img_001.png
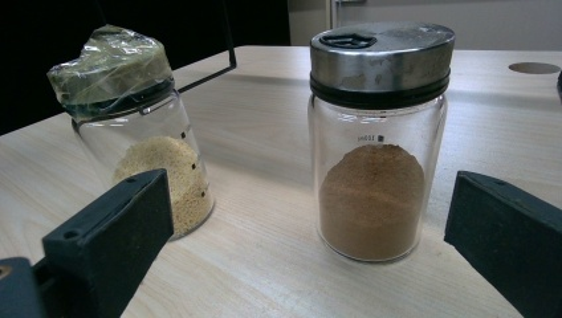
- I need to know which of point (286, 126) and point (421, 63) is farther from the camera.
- point (286, 126)
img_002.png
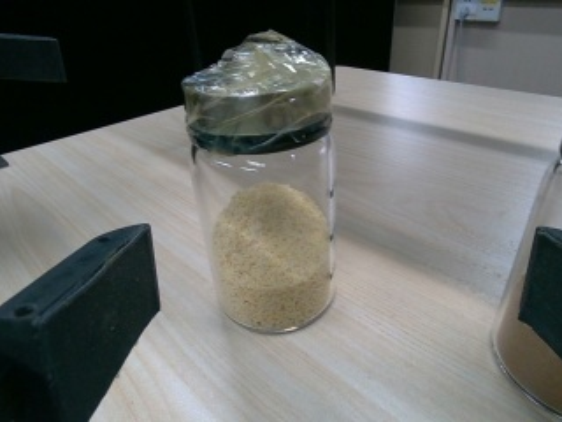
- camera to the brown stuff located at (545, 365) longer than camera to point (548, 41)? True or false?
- false
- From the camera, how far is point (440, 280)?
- around 19.6 centimetres
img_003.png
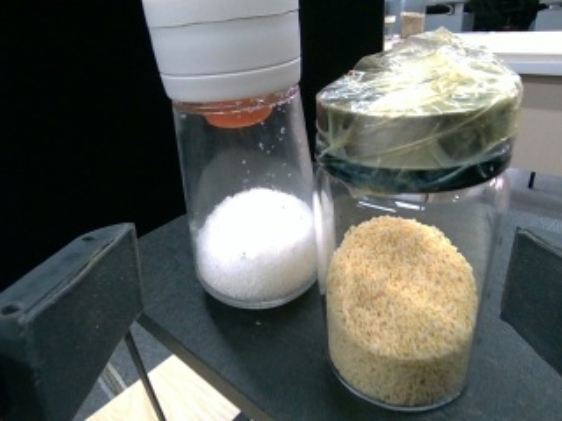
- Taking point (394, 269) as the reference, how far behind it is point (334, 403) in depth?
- around 3.0 centimetres
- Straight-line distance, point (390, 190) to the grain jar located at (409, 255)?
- around 2.3 centimetres
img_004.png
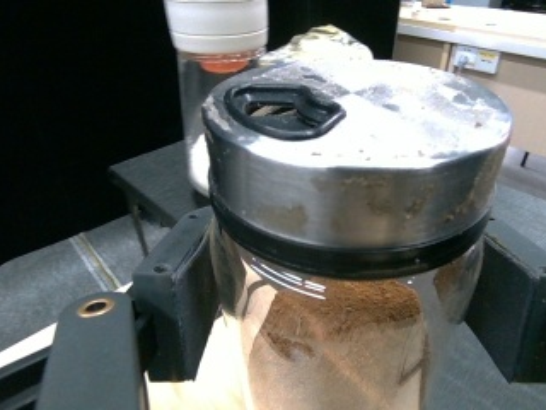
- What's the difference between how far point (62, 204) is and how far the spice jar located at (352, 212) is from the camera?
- around 120.5 centimetres
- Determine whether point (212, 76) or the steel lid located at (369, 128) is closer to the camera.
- the steel lid located at (369, 128)
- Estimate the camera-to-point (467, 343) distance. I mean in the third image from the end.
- around 16.2 centimetres
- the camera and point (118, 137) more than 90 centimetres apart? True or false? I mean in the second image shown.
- false
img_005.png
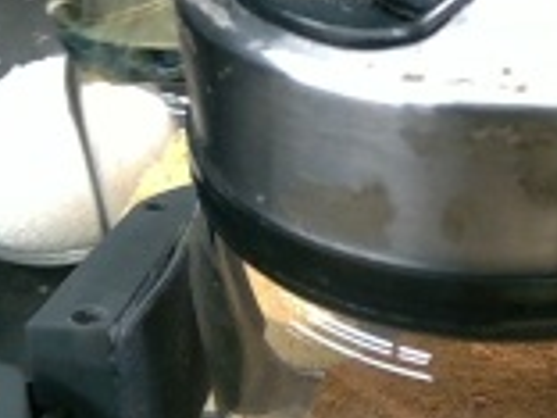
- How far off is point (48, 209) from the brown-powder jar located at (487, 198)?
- around 18.7 centimetres
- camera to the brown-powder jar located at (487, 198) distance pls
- around 4.1 centimetres
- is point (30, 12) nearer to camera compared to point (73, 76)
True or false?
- false
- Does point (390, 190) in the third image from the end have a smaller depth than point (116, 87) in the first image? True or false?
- true
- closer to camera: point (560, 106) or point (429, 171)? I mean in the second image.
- point (429, 171)
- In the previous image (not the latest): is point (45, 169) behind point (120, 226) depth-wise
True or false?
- false
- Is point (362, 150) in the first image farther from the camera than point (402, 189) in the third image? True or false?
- true
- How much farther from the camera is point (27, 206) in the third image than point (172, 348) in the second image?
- 83.0 centimetres
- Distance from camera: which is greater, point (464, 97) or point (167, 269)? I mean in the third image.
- point (167, 269)
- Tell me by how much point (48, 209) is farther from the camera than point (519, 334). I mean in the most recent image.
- around 16.7 centimetres
